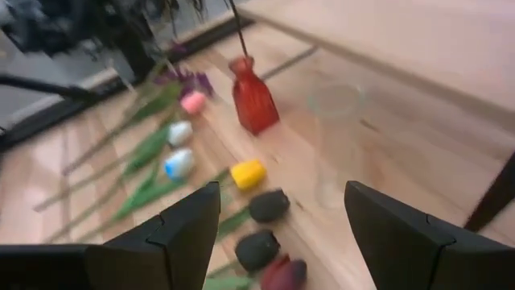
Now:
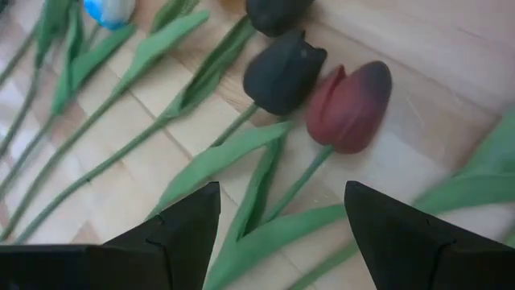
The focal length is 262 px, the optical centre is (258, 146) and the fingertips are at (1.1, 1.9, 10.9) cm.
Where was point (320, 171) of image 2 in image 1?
out of view
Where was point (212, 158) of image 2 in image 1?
[211, 285]
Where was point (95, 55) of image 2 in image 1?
[156, 189]
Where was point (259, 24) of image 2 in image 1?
[255, 216]
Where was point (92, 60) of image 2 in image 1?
[154, 191]
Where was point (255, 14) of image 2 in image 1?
[253, 211]
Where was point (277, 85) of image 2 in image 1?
[251, 257]
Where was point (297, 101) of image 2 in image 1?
[259, 266]
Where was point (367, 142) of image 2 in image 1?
out of view
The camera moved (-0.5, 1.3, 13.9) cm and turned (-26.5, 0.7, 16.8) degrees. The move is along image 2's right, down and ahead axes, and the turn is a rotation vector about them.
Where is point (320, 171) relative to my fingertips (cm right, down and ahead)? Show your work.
Same point in image 1: out of view, so can't triangulate
Depth ≈ 14.6 cm
Right of the camera = (x - centre x) * depth / focal length = (320 - 258) * 14.6 / 262 = 3.5 cm
Down from the camera = (y - centre y) * depth / focal length = (171 - 146) * 14.6 / 262 = 1.4 cm
From the fingertips = (right, down, depth) - fingertips = (3.5, 1.4, 14.6) - (1.1, 1.9, 10.9) = (2.4, -0.5, 3.7) cm
Between the fingers? no
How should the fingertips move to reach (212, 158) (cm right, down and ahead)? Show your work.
Same point in image 1: (211, 285)
Lens distortion: small, but the parallax is too slight for a reliable depth
Depth ≈ 16.0 cm
Right of the camera = (x - centre x) * depth / focal length = (212 - 258) * 16.0 / 262 = -2.8 cm
Down from the camera = (y - centre y) * depth / focal length = (158 - 146) * 16.0 / 262 = 0.7 cm
From the fingertips = (right, down, depth) - fingertips = (-2.8, 0.7, 16.0) - (1.1, 1.9, 10.9) = (-3.9, -1.2, 5.1) cm
Between the fingers? no
